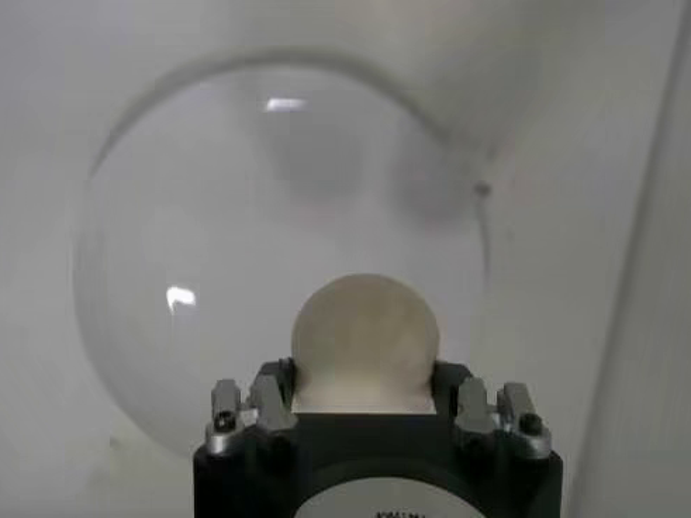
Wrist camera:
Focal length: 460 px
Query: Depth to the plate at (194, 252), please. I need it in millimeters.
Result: 341
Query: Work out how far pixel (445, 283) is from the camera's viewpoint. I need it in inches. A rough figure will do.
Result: 15
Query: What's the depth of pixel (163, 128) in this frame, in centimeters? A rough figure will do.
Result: 32
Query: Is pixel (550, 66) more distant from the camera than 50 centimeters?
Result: no
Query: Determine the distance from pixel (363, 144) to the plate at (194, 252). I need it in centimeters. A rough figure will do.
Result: 15
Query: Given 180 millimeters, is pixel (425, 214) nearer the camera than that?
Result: no
